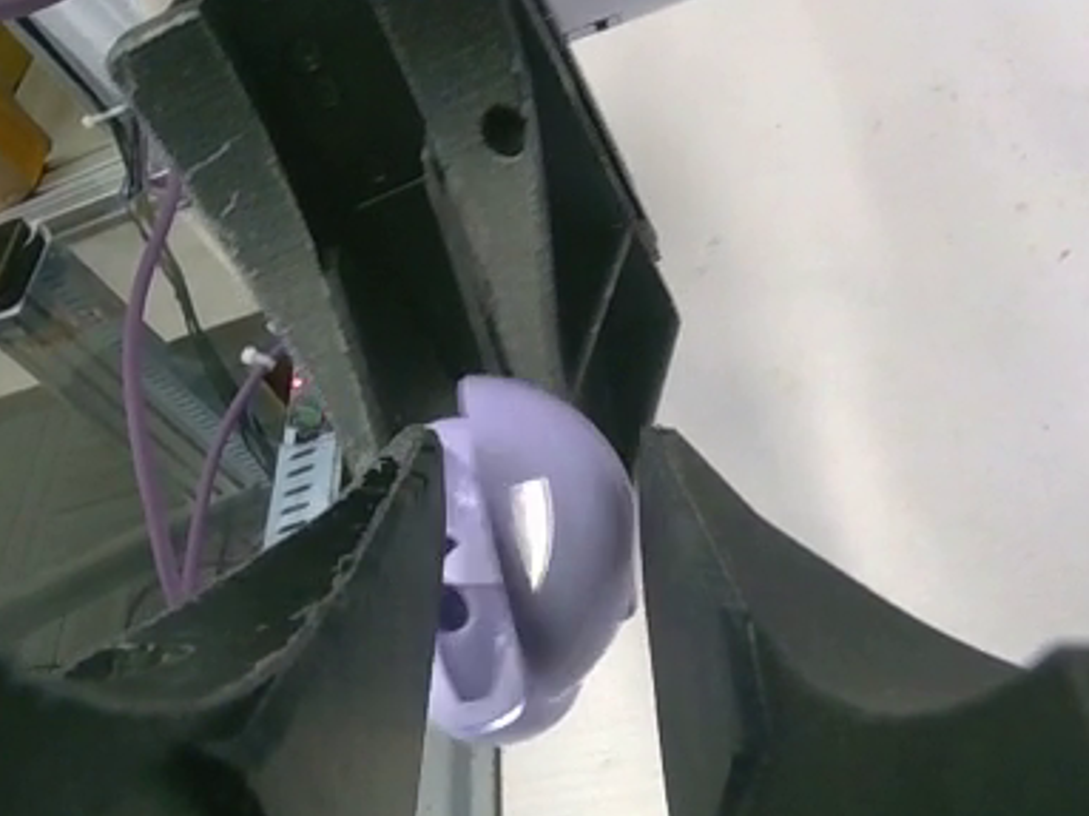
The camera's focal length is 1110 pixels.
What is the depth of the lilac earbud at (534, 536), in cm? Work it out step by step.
Actual span ≈ 4.8 cm
Endpoints: (530, 735), (537, 391)
Span in pixels = √((537 - 530)² + (735 - 391)²) = 344 px
Depth = focal length · actual span / span in pixels = 1110 · 4.8 / 344 = 15.5 cm
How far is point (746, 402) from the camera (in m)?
0.50
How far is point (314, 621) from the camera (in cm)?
8.2
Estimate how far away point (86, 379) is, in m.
0.79
